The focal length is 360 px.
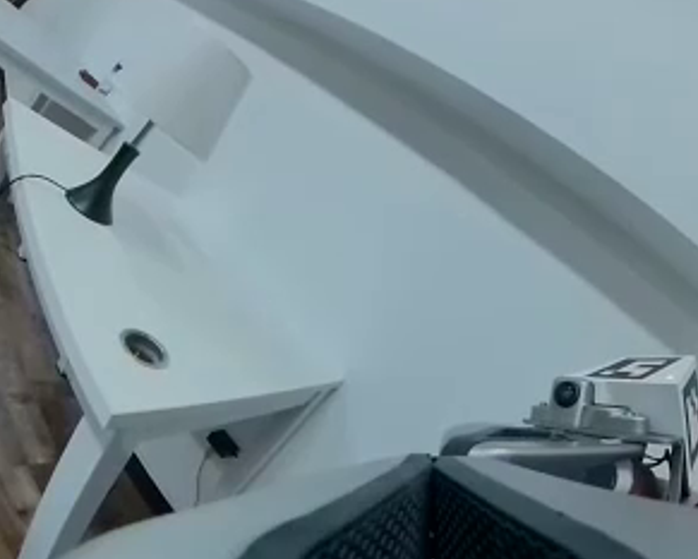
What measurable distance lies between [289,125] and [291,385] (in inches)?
30.95

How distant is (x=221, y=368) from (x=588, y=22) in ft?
3.65

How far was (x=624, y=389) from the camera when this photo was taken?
0.17 metres

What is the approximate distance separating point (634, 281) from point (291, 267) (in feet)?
2.79

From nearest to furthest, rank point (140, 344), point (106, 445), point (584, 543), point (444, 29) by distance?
point (584, 543), point (106, 445), point (140, 344), point (444, 29)

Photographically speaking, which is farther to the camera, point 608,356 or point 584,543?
point 608,356

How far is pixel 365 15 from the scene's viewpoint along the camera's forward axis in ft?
2.93

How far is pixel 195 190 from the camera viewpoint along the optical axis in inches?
45.33

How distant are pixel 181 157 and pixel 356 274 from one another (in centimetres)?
79.2

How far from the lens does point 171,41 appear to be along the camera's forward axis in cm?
51.2

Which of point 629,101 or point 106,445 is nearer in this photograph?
point 106,445

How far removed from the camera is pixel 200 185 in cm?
114.8

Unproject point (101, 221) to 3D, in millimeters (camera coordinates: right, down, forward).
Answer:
(-434, -98, 597)

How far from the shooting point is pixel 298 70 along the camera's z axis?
3.681 ft

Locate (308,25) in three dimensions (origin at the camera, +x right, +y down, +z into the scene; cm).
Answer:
(-16.9, -85.7, 110.7)

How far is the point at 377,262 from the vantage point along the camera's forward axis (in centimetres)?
88.7

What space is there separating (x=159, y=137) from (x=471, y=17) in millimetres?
1132

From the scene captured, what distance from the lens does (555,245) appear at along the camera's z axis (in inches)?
29.40

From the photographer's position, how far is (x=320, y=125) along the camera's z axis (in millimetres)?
1038

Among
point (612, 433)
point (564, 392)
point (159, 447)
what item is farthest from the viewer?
point (159, 447)

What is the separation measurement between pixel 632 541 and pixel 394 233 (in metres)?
0.86

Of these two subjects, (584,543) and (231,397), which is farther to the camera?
(231,397)

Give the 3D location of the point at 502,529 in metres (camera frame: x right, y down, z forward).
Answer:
(0.032, 0.057, 0.067)
